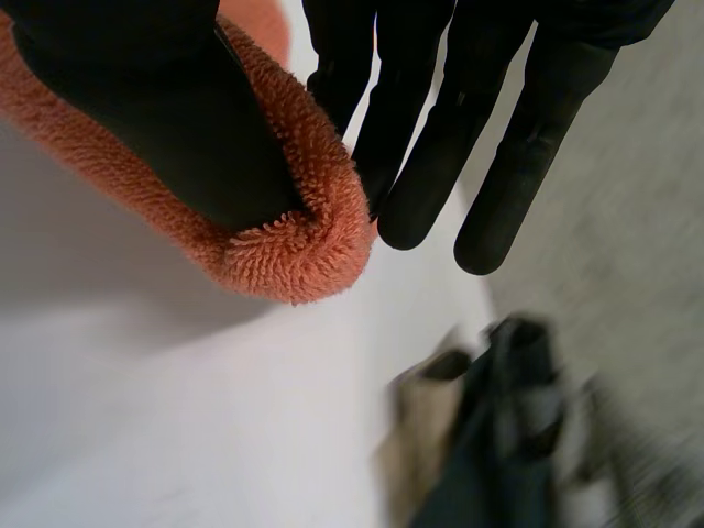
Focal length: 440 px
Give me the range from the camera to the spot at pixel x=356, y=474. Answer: The spot at pixel x=356, y=474 sits about 255 mm away.
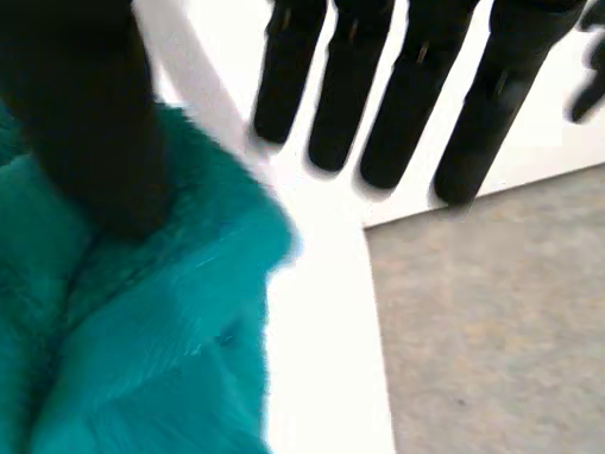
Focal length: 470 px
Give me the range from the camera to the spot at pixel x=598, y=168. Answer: The spot at pixel x=598, y=168 sits about 802 mm away.
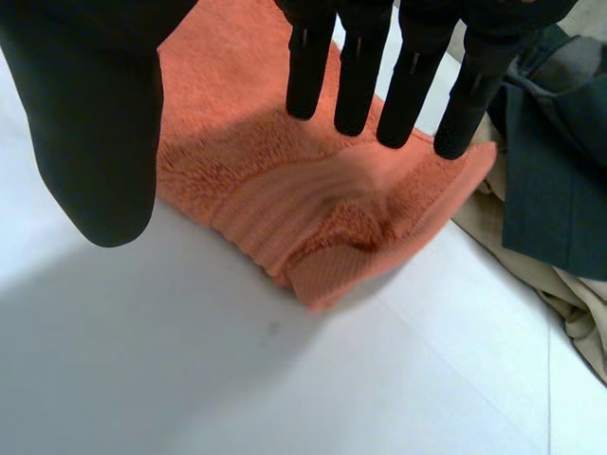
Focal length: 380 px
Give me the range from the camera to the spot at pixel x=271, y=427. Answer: The spot at pixel x=271, y=427 sits about 118 mm away.
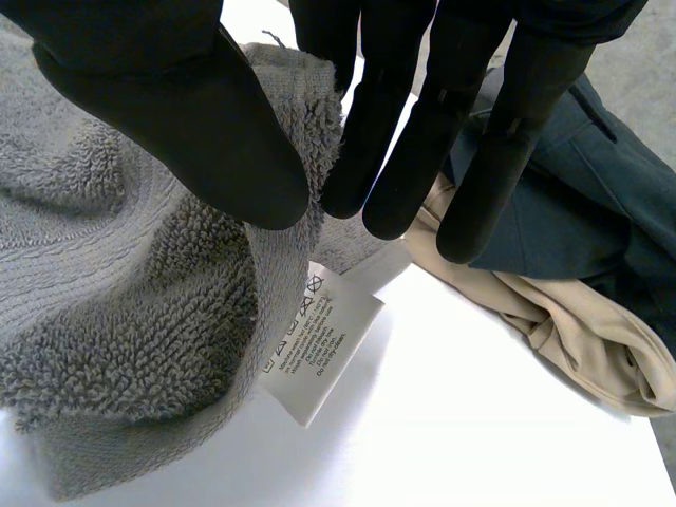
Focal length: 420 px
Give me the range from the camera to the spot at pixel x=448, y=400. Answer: The spot at pixel x=448, y=400 sits about 226 mm away.
